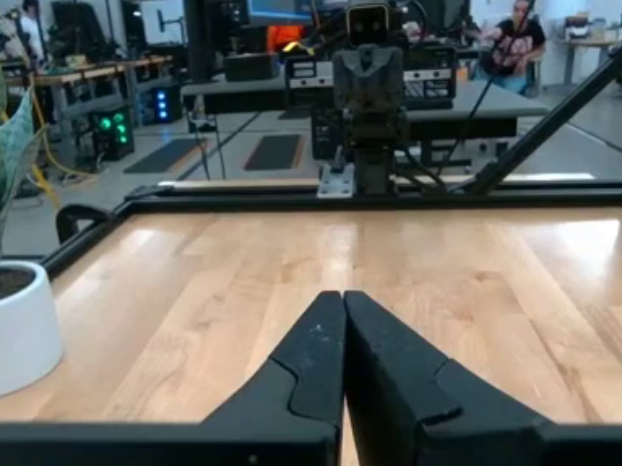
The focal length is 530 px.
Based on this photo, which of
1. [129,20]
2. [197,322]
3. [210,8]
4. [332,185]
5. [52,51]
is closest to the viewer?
[197,322]

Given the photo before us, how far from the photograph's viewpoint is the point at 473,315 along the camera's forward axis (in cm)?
48.4

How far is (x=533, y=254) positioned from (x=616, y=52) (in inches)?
11.19

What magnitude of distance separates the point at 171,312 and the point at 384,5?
40.7 centimetres

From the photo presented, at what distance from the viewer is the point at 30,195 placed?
10.421 ft

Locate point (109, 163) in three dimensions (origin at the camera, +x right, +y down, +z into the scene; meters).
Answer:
(-1.470, -0.509, 3.784)

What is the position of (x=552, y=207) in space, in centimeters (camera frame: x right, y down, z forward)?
(34.7, -3.7, 76.3)

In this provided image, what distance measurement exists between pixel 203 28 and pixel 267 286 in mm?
796

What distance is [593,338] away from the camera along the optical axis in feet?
1.446

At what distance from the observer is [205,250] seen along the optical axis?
26.15 inches

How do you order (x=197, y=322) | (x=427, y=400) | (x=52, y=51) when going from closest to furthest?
(x=427, y=400)
(x=197, y=322)
(x=52, y=51)

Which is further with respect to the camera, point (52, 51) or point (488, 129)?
point (52, 51)

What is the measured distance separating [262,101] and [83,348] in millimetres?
867

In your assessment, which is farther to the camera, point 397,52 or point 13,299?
point 397,52

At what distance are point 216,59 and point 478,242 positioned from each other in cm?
81.4

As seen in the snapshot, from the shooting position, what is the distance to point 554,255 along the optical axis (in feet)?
1.975

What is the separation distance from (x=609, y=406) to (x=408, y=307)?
18.8cm

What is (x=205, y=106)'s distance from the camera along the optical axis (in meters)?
1.248

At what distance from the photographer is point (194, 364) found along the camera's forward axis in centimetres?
42.8

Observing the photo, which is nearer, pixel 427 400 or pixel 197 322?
pixel 427 400

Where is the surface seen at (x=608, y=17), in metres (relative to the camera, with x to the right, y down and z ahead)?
(2.545, -1.853, 4.535)

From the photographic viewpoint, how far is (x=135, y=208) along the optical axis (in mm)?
813

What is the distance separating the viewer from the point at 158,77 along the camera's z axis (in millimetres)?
4495
